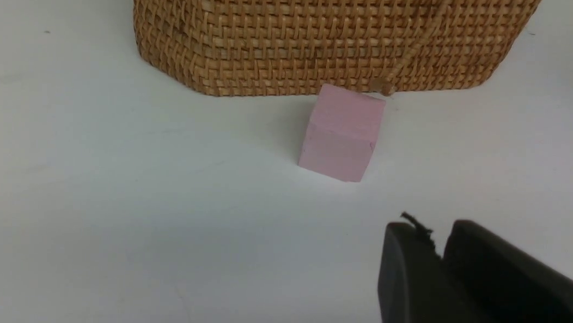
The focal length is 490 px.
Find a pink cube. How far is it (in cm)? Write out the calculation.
Location: (339, 144)
Edge pixels: (329, 175), (354, 92)
Size in pixels = √((354 − 329)² + (175 − 92)²) = 87 px
True size ≈ 4.7 cm
Distance from the camera = focal length × true size ÷ size in pixels = 490 × 4.7 ÷ 87 = 26.5 cm
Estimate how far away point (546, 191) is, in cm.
27.6
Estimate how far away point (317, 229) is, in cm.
24.3
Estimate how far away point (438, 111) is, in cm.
31.4
